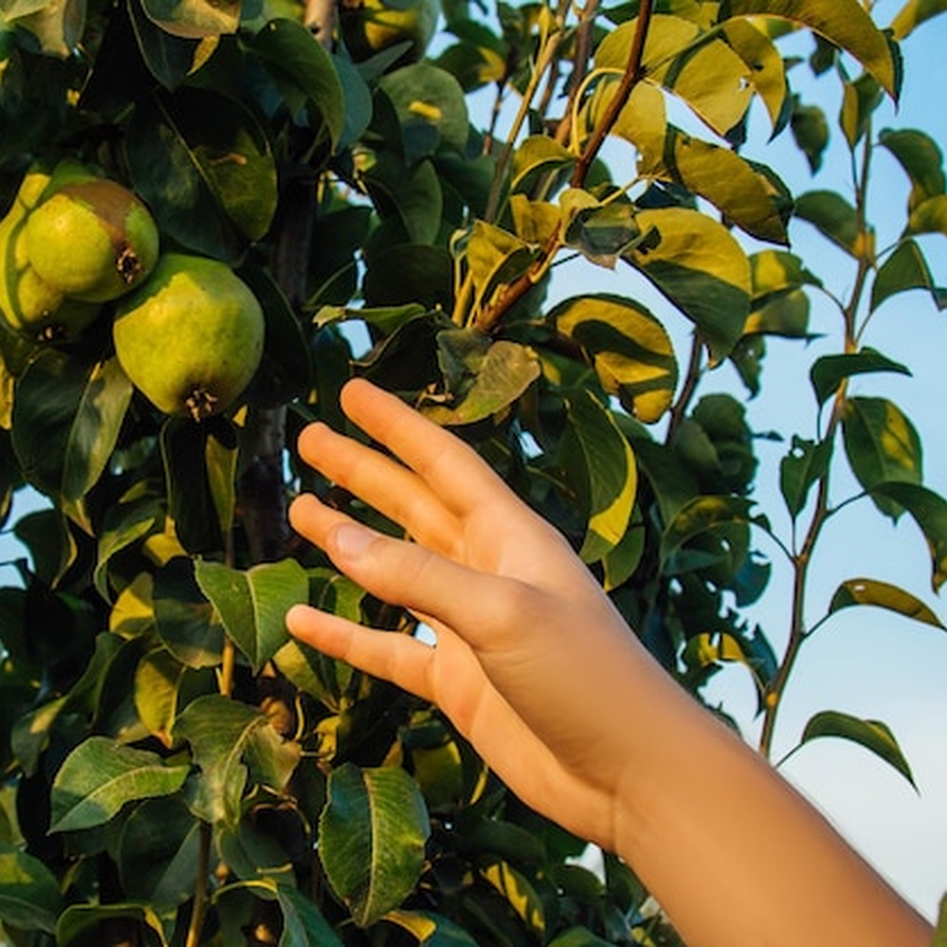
the green pear at (189, 337) how wide
Reply in plain English. Answer: About 0.070 metres, judging by the image.
How far is the green pear at (189, 337) from me, looking through this camera? Reply in plain English. Answer: 1.053 metres, roughly.
